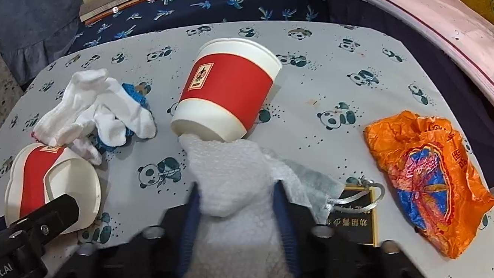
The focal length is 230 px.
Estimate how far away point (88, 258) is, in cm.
5.8
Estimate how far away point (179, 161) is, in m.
0.175
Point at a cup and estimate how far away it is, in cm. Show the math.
Location: (232, 76)
Edge pixels: (188, 77), (260, 107)
Size in the image = √((260 - 188)² + (107 - 77)²) = 78 px
Physical size ≈ 6.3 cm
Depth = focal length · physical size / size in the image = 230 · 6.3 / 78 = 18.6 cm
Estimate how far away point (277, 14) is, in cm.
55.7
